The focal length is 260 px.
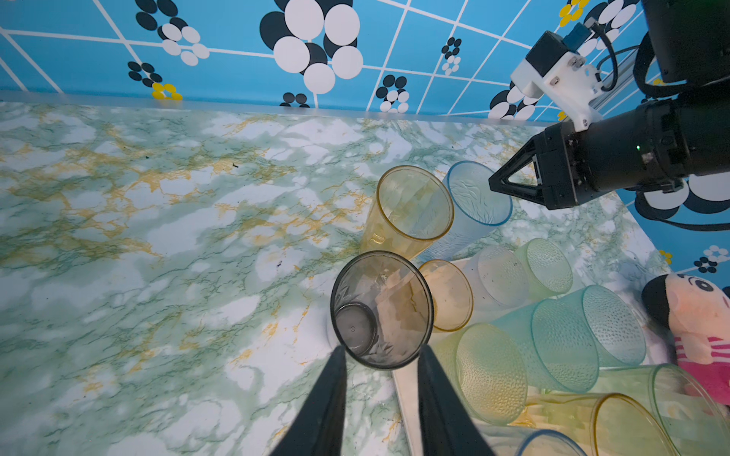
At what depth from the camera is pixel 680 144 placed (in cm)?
16.9

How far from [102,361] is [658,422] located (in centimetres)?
49.4

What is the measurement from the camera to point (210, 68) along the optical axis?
39.5 centimetres

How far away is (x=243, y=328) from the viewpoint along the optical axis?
28.1 cm

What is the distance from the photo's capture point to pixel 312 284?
324 millimetres

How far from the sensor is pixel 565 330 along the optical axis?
26.1 cm

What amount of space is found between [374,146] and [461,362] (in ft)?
1.139

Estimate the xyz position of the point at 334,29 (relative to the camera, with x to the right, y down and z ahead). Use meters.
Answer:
(-0.073, -0.267, 0.401)

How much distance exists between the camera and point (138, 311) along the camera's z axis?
0.263 metres

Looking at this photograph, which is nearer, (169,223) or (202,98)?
(169,223)

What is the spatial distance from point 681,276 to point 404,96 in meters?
0.575

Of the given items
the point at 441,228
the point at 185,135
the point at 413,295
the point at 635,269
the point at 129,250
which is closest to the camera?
the point at 413,295

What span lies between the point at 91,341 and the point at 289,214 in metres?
0.218

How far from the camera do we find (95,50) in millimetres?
339

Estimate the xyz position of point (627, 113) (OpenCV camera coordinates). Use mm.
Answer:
(189, -70, 195)

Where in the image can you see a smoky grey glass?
[381,312]

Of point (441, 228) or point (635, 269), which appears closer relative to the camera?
point (441, 228)

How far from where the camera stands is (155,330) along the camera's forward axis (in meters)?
0.259
